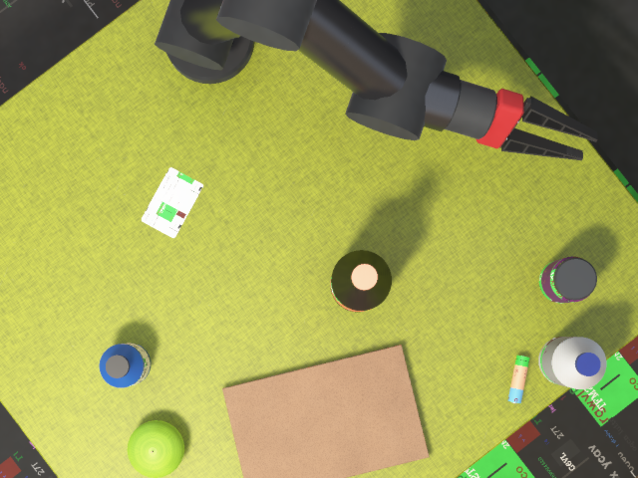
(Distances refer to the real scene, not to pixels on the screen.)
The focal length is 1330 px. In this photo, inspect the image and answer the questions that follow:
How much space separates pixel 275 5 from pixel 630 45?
80.8cm

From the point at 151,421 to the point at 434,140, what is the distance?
55.1 centimetres

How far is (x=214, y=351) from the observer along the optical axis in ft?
6.078

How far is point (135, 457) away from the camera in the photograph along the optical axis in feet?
5.842

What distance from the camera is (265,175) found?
186.8 centimetres

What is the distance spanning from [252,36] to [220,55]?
262mm

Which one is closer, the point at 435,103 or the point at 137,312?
the point at 435,103

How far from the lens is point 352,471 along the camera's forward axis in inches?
71.70

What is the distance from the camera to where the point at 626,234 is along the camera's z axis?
1862 mm

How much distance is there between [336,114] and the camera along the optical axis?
187.4cm

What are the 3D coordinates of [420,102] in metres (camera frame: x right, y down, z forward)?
(0.122, -0.165, 1.609)

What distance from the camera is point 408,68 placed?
5.240ft

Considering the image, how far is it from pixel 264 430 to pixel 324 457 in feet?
0.294

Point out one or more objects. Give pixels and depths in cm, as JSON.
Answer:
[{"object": "bottle", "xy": [125, 364], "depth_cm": 173.1}, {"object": "jar", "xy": [567, 280], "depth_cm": 173.9}]

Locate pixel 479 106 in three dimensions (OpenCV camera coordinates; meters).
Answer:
(0.197, -0.163, 1.632)

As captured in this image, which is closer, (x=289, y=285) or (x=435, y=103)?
(x=435, y=103)

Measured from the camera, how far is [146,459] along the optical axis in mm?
1774
